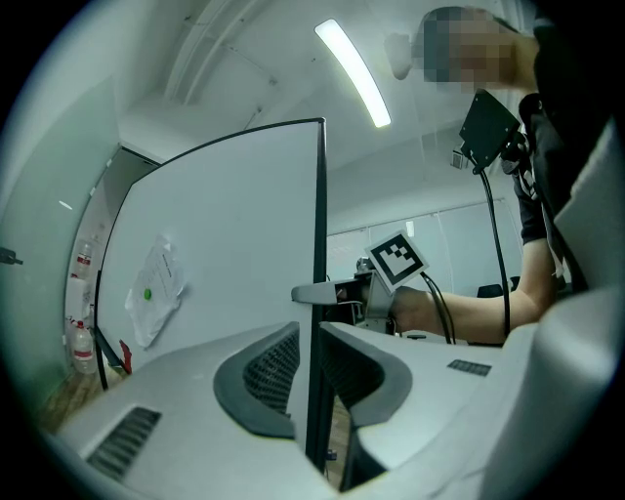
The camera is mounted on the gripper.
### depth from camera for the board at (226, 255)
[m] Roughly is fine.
0.24 m or so.

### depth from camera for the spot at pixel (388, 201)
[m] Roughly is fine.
2.23 m or so.

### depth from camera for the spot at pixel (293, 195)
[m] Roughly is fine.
0.27 m or so.

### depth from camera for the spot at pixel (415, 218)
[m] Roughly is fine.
1.93 m or so.

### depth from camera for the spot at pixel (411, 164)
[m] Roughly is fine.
2.00 m or so.

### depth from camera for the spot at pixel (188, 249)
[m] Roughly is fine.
0.25 m or so.

